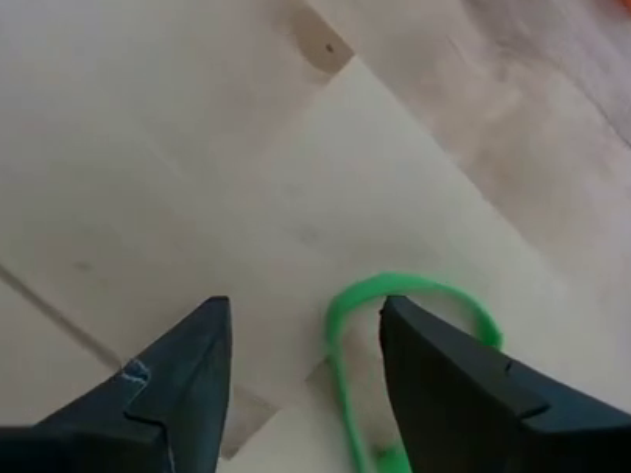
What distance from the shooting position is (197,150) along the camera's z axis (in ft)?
0.353

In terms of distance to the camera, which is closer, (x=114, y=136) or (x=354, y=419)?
(x=114, y=136)

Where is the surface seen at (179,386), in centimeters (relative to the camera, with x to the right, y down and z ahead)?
(-1.8, 2.0, 6.5)

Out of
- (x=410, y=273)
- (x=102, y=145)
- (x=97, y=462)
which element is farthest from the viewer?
(x=410, y=273)

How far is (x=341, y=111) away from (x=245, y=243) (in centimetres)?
3.7

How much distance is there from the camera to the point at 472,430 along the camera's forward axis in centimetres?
7.2

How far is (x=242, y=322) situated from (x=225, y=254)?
0.053ft

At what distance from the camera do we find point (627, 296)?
0.456 feet

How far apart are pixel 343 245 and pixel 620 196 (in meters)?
0.074

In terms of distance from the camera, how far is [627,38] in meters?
0.130

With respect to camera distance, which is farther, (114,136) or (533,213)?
(533,213)

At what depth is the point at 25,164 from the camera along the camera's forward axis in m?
0.099

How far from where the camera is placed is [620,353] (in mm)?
141

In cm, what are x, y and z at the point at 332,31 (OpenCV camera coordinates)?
(0.4, -4.5, 11.2)

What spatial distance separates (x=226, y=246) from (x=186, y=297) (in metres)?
0.015

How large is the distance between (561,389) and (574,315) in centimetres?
7.2

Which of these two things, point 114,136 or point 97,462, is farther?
point 114,136

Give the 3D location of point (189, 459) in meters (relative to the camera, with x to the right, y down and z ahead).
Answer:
(-0.017, 0.030, 0.065)

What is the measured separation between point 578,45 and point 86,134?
11.6 cm

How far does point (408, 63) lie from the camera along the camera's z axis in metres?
0.117

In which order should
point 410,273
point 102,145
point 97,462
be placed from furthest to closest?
point 410,273 > point 102,145 > point 97,462

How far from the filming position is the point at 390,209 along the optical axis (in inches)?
4.72

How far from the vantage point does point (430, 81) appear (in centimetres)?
11.9
